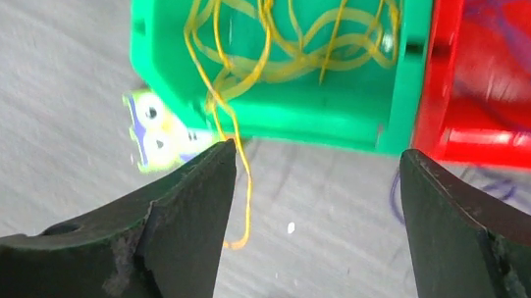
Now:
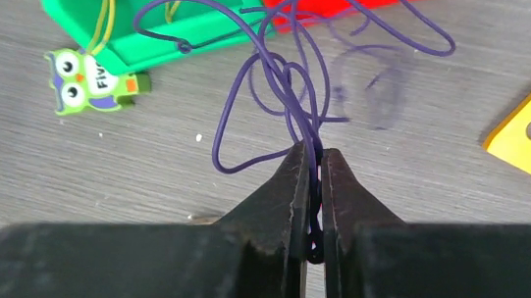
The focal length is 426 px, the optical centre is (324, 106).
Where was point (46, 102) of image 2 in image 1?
[117, 129]
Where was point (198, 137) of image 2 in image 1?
[291, 228]
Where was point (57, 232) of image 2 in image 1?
on the gripper
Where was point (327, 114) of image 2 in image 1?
hidden
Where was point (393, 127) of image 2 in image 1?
hidden
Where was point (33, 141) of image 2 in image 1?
[95, 169]
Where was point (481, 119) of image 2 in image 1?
out of view
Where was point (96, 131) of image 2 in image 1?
hidden
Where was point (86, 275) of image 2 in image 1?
on the gripper
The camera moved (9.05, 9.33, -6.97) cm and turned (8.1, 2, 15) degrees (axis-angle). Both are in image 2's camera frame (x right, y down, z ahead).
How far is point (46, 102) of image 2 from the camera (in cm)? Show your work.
In image 1: (117, 129)
Lens distortion: small
With the camera's turn undone = (117, 129) rotated by (-8.1, -2, -15) degrees = (114, 248)
Disparity in y = 248 - 102 = 146 px
Pixels from centre = 248 - 106 = 142 px
Depth = (focal length × move down - pixels from centre × move ahead) / disparity = (426 × 9.33 - 142 × (-6.97)) / 146 = (3974.58 - (-989.74)) / 146 = 4964.32 / 146 = 34.0 cm
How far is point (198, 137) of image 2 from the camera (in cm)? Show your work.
In image 1: (291, 228)
Lens distortion: small
With the camera's turn undone = (291, 228) rotated by (-8.1, -2, -15) degrees = (317, 303)
Disparity in y = 303 - 137 = 166 px
Pixels from centre = 303 - 106 = 197 px
Depth = (focal length × move down - pixels from centre × move ahead) / disparity = (426 × 9.33 - 197 × (-6.97)) / 166 = (3974.58 - (-1373.09)) / 166 = 5347.67 / 166 = 32.2 cm
